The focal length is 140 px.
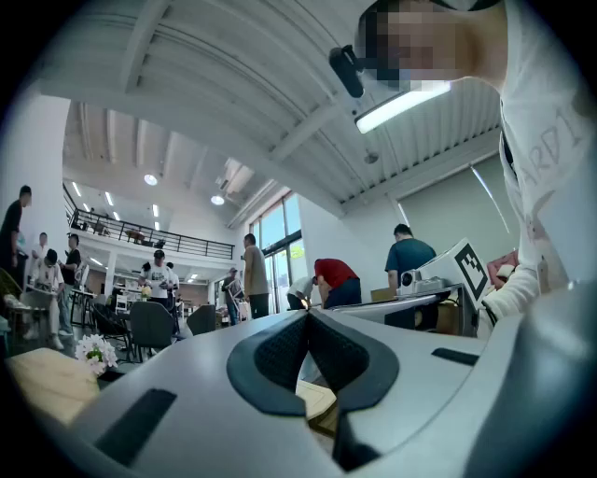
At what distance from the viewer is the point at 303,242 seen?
3.668 meters

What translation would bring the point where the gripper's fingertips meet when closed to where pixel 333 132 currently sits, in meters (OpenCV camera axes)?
(0.404, -1.418, 1.417)

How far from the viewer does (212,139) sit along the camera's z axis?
1156 mm

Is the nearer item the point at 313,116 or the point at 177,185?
the point at 313,116

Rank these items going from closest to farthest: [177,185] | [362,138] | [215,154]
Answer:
1. [362,138]
2. [215,154]
3. [177,185]

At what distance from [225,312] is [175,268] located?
10.626ft

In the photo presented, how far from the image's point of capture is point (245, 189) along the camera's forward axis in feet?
17.424

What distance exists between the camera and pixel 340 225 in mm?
3086

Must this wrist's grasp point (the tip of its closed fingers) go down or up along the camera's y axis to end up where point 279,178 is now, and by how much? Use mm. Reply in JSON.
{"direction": "up", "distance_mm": 885}

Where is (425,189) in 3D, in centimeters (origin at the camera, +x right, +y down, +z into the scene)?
(241.4, -96.2, 211.6)

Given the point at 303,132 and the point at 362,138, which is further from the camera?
the point at 362,138

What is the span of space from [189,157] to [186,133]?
4.563 metres

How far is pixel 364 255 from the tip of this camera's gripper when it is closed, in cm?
284.9

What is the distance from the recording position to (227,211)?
6364mm

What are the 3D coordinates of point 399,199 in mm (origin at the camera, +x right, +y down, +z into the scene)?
(1937, -774, 2389)

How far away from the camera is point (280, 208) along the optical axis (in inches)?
196.51

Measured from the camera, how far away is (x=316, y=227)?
11.397 feet

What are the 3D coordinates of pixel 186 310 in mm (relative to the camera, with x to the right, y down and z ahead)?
(-5473, 3424, 5147)

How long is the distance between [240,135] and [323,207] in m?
1.846

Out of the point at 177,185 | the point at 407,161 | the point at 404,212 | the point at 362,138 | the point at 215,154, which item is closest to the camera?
the point at 362,138

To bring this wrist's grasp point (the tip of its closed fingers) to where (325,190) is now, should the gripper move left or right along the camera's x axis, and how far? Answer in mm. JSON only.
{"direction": "right", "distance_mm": 444}

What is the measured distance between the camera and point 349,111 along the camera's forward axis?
1.258 meters

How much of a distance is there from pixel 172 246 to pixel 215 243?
184.5cm

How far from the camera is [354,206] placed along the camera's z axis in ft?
9.488

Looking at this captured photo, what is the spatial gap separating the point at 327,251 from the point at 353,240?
63.5 cm

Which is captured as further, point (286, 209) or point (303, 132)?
point (286, 209)

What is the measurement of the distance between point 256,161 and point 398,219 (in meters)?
2.568
